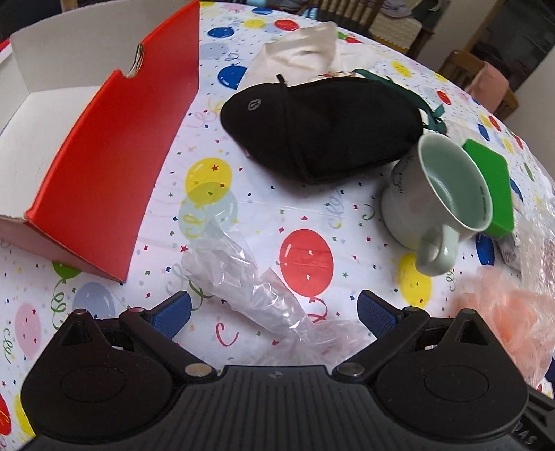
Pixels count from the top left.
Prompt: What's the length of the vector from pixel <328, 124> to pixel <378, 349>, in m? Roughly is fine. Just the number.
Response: 0.15

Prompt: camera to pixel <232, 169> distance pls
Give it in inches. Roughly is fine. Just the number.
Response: 8

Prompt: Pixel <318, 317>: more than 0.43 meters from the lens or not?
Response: No

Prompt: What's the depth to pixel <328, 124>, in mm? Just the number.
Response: 174

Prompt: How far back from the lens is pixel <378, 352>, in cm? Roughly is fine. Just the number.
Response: 6

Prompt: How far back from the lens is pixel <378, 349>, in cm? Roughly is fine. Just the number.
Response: 7

